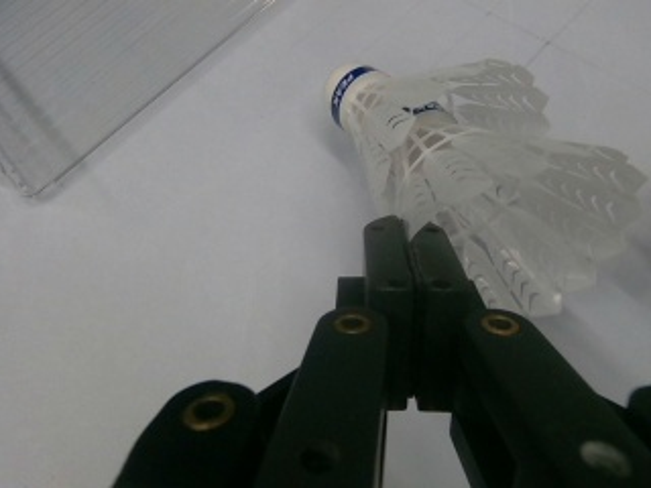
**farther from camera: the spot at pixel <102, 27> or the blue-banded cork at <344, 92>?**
The spot at pixel <102, 27>

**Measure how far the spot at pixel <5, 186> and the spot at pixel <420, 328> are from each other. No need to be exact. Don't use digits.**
Two hundred nineteen millimetres

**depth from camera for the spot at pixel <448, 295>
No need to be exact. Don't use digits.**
Seventy-six millimetres

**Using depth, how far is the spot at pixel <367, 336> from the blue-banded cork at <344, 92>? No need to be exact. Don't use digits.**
One hundred sixteen millimetres

